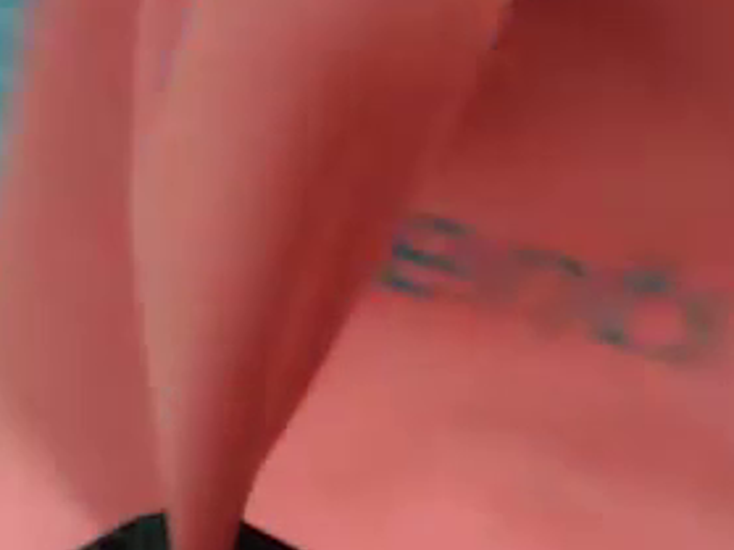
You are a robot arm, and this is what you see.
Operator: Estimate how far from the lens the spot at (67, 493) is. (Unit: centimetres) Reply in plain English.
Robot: The spot at (67, 493) sits 14.5 cm from the camera.
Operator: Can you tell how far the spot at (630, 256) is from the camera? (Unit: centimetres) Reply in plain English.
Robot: From the lens, the spot at (630, 256) is about 14.5 cm away.
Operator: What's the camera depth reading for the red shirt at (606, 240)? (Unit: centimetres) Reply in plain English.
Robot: The photo places the red shirt at (606, 240) at a depth of 14.4 cm.
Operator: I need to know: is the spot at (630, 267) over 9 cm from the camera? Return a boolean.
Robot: True
